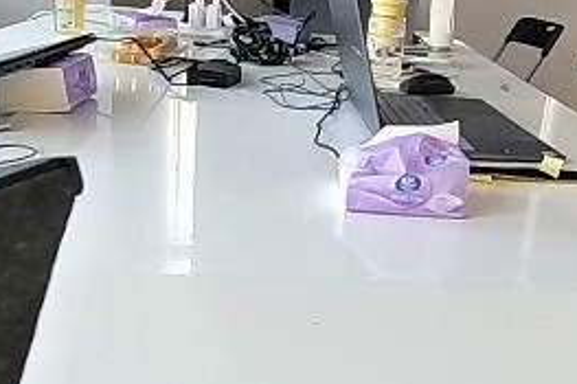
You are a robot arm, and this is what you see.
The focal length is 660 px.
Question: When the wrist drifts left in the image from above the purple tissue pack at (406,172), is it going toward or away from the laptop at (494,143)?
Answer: away from

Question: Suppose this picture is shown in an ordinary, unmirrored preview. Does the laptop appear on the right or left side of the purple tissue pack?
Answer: right

